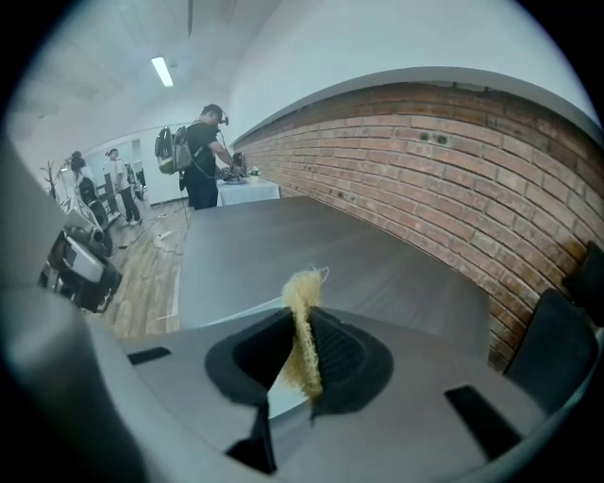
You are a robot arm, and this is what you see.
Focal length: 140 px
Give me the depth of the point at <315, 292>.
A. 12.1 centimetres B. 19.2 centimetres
A.

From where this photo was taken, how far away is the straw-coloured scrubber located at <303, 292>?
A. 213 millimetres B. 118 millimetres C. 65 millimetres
B.

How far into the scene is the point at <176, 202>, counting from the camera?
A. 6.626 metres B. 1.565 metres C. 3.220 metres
C.

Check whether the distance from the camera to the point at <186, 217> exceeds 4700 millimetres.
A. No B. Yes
A.

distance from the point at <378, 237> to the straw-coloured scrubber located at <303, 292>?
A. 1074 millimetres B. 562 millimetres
B.

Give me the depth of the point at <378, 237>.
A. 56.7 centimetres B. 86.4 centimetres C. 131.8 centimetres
A.

